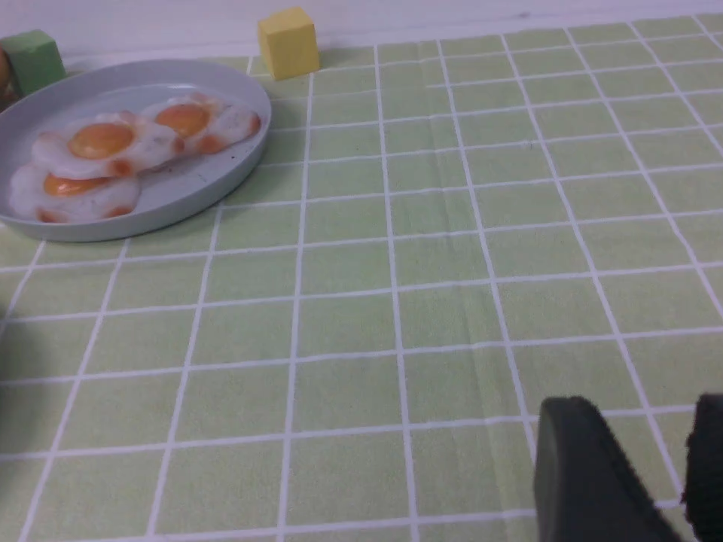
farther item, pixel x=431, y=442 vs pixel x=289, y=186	Pixel x=289, y=186
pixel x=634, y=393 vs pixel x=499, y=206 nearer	Pixel x=634, y=393
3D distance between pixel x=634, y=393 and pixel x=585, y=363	22 mm
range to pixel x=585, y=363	287 mm
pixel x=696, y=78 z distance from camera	450 mm
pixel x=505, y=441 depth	263 mm
